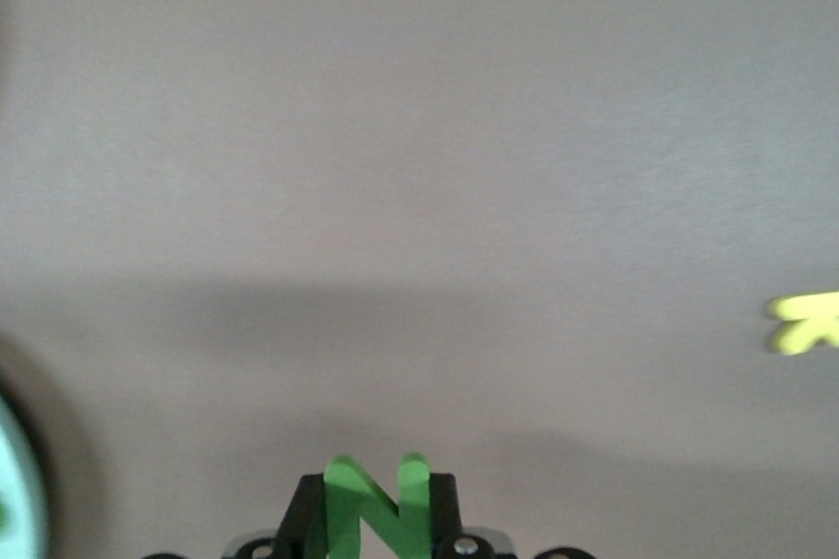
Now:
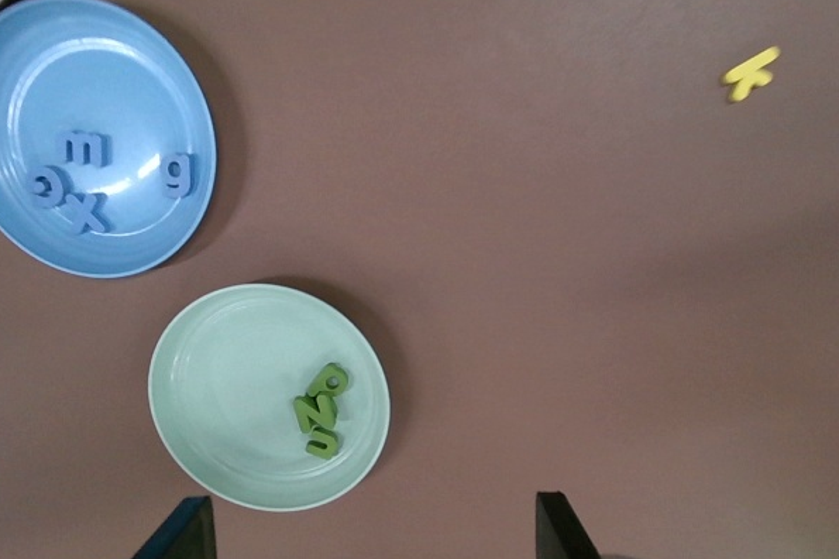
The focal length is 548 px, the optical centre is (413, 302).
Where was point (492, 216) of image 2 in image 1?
[317, 367]
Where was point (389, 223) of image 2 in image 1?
[155, 307]
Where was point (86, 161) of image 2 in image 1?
out of view
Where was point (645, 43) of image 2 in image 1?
[664, 193]
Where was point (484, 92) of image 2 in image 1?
[375, 164]
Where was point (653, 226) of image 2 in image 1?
[571, 496]
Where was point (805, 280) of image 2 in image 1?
out of view
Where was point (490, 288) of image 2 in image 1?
[272, 478]
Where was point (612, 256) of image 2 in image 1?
[486, 514]
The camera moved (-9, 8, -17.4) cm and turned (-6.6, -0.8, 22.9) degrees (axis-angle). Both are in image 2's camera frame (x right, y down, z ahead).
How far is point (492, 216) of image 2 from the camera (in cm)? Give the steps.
Match in image 1: (317, 367)
Lens distortion: small
With the camera's turn undone = (317, 367) rotated by (6.6, 0.8, -22.9) degrees = (346, 335)
Shift in x = 346 - 492 = -146 px
Pixels from centre = 346 - 413 = -67 px
Depth = (focal length * move right - pixels from centre * move ahead) / shift = (548 * (-9) - (-67) * (-17.4)) / (-146) = (-4932 - 1165.8) / (-146) = -6097.8 / (-146) = 41.8 cm
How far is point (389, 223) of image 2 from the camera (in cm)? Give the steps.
Match in image 1: (155, 307)
Lens distortion: small
With the camera's turn undone = (155, 307) rotated by (6.6, 0.8, -22.9) degrees = (175, 343)
Shift in x = 175 - 389 = -214 px
Pixels from centre = 175 - 413 = -238 px
Depth = (focal length * move right - pixels from centre * move ahead) / shift = (548 * (-9) - (-238) * (-17.4)) / (-214) = (-4932 - 4141.2) / (-214) = -9073.2 / (-214) = 42.4 cm
